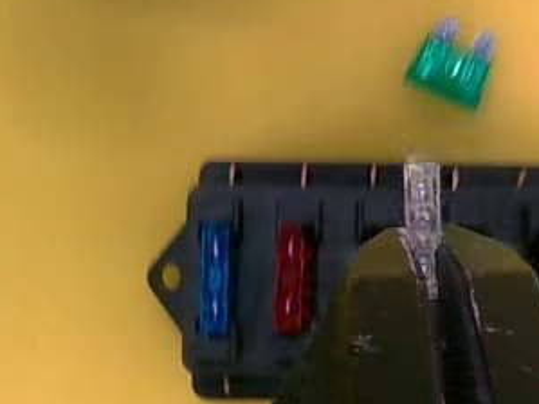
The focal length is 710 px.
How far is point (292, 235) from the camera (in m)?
0.13
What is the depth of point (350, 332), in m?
0.07
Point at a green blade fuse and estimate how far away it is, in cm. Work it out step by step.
Location: (449, 69)
Endpoints: (419, 47), (490, 75)
Span in the image = √((490 - 419)² + (75 - 47)²) = 76 px
Physical span ≈ 1.7 cm
Distance from the camera = focal length × physical span / span in the image = 710 × 1.7 / 76 = 15.9 cm
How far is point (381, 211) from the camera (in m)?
0.13
